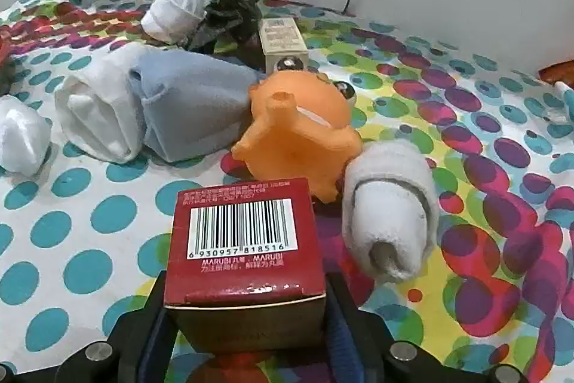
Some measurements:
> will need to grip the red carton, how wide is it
43 mm
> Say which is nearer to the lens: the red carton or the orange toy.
The red carton
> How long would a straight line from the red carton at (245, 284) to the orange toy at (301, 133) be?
70 mm
